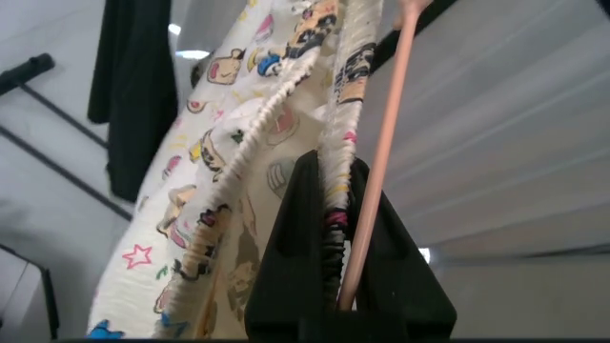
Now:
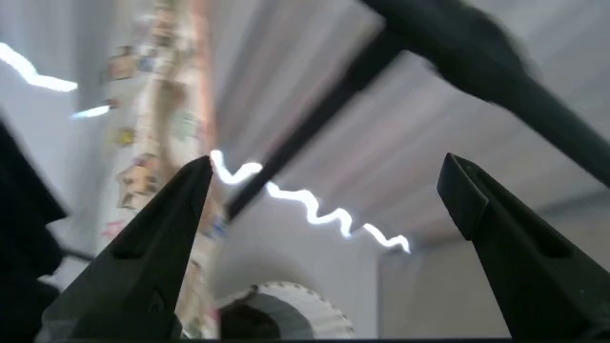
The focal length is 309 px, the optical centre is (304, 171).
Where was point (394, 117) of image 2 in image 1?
[452, 114]
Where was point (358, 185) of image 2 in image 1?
[399, 180]
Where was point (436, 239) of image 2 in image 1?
[461, 253]
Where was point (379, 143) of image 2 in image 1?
[431, 139]
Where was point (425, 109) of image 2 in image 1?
[485, 112]
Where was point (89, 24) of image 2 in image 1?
out of view
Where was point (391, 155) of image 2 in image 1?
[439, 154]
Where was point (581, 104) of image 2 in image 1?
out of view
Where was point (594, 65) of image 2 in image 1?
out of view
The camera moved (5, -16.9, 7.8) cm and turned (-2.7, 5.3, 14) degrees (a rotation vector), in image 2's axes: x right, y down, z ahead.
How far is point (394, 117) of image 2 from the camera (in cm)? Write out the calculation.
In image 1: (452, 114)
Lens distortion: small
Without the rotation = (452, 114) rotated by (2.7, -5.3, -14) degrees = (401, 71)
Parallax in y = 71 − 117 = -46 px
Pixels from centre = 71 − 171 = -100 px
Depth = (focal length × move down − pixels from centre × move ahead) ÷ parallax = (309 × (-16.9) − (-100) × 7.8) ÷ (-46) = (-5222.1 − (-780)) ÷ (-46) = -4442.1 ÷ (-46) = 96.6 cm
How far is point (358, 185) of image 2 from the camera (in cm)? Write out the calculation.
In image 1: (399, 180)
Lens distortion: small
Without the rotation = (399, 180) rotated by (2.7, -5.3, -14) degrees = (366, 146)
Parallax in y = 146 − 185 = -39 px
Pixels from centre = 146 − 171 = -25 px
Depth = (focal length × move down − pixels from centre × move ahead) ÷ parallax = (309 × (-16.9) − (-25) × 7.8) ÷ (-39) = (-5222.1 − (-195)) ÷ (-39) = -5027.1 ÷ (-39) = 128.9 cm
